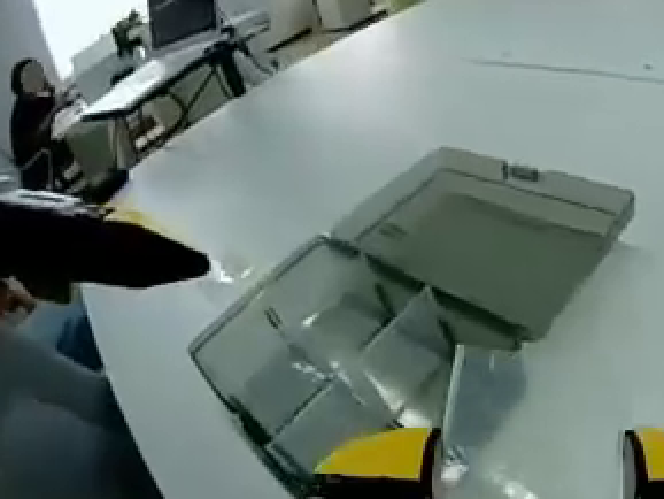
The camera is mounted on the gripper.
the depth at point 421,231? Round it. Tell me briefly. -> Around 31 centimetres.
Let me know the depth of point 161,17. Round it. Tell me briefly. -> 102 centimetres, roughly.
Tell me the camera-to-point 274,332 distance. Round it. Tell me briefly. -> Point 274,332 sits about 32 centimetres away.
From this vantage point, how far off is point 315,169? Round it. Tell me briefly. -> It's roughly 52 centimetres from the lens.
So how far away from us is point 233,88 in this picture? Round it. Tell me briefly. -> About 109 centimetres from the camera.
